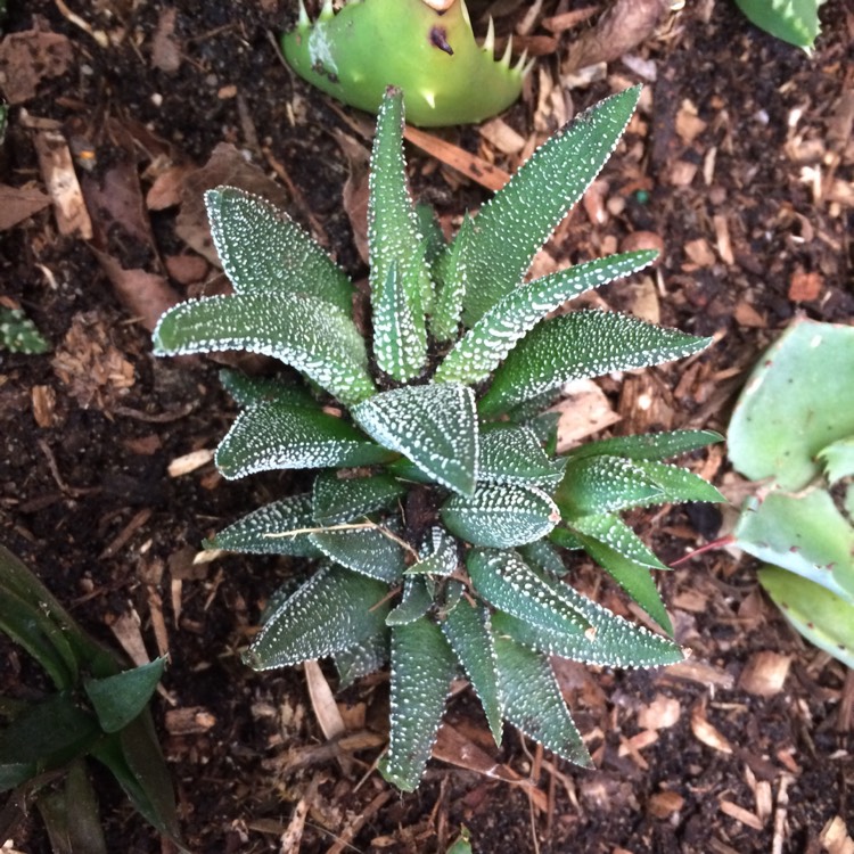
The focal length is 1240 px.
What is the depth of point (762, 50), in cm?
36.7
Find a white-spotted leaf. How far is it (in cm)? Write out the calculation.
Location: (582, 354)
Endpoints: (493, 379), (709, 338)
Size in pixels = √((709 - 493)² + (379 - 338)²) = 220 px
Actual size ≈ 4.9 cm
Distance = focal length · actual size / size in pixels = 1240 · 4.9 / 220 = 27.6 cm
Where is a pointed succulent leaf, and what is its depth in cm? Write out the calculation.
Location: (395, 253)
Endpoints: (388, 91), (402, 380)
Size in pixels = √((402 - 388)² + (380 - 91)²) = 289 px
Actual size ≈ 6.4 cm
Distance = focal length · actual size / size in pixels = 1240 · 6.4 / 289 = 27.5 cm
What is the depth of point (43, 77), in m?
0.319
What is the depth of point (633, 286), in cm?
36.2
